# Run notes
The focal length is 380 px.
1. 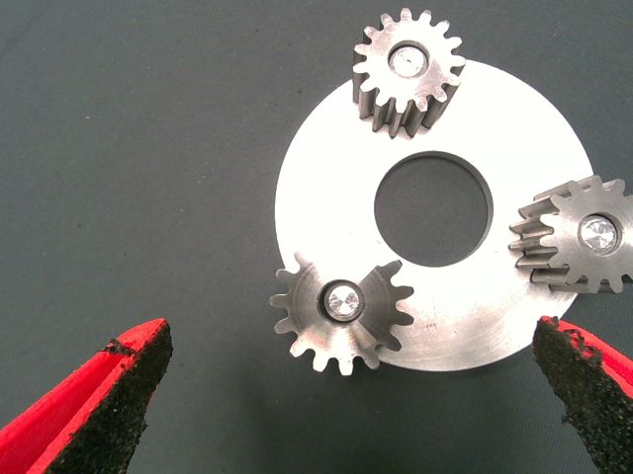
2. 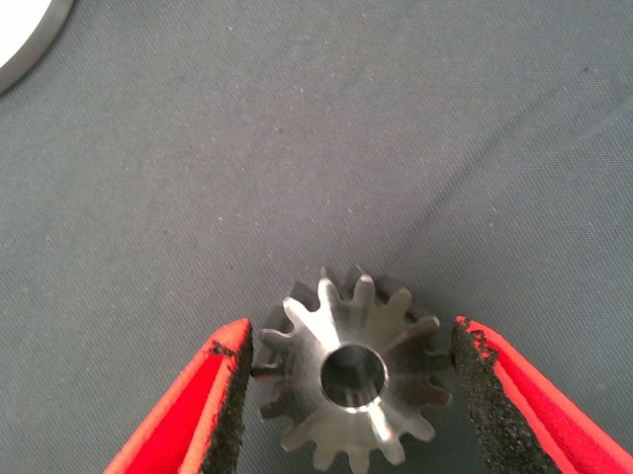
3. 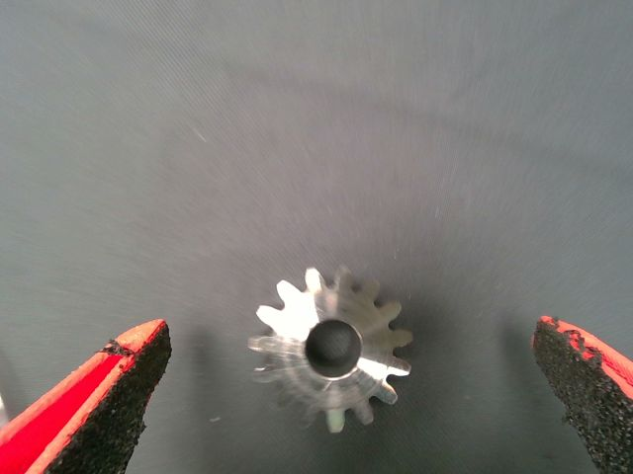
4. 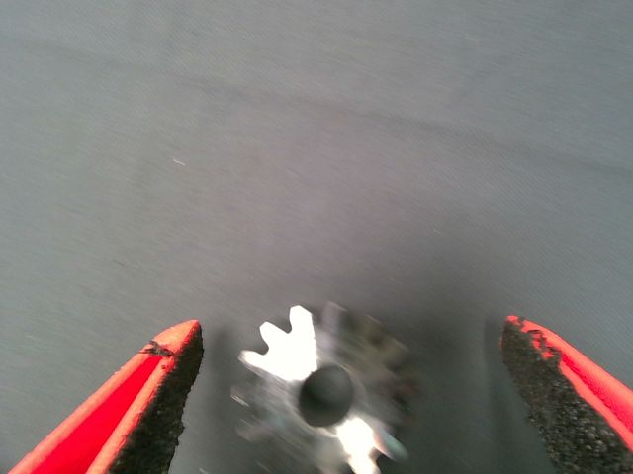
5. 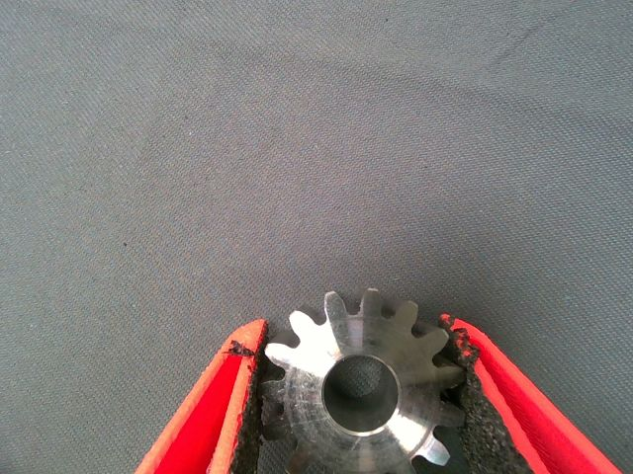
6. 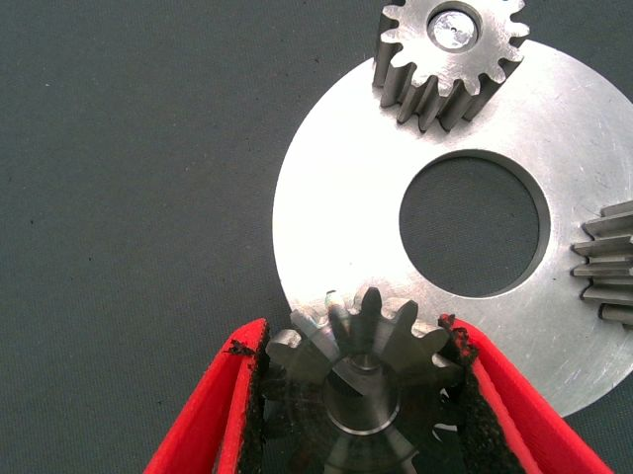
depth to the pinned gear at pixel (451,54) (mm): 110
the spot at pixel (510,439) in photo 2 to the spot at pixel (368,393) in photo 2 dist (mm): 30
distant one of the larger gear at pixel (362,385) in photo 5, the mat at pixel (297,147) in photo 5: mat
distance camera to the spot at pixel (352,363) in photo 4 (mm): 92
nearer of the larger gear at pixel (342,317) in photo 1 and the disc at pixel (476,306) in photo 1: larger gear
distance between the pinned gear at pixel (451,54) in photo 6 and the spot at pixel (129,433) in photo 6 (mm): 159
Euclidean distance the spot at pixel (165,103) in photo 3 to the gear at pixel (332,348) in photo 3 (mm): 95
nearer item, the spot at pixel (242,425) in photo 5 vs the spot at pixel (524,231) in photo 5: spot at pixel (242,425) in photo 5
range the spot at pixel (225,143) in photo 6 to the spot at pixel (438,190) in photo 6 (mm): 80
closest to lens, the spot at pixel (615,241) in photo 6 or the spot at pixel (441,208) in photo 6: spot at pixel (615,241) in photo 6
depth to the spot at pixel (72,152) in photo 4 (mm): 115
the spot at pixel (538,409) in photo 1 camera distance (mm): 162
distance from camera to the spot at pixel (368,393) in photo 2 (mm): 87
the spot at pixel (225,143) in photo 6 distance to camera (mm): 141
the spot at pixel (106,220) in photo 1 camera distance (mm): 173
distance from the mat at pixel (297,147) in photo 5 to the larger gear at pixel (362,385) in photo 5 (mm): 64
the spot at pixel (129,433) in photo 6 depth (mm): 127
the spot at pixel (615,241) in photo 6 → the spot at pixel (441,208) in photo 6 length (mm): 52
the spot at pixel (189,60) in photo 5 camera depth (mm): 109
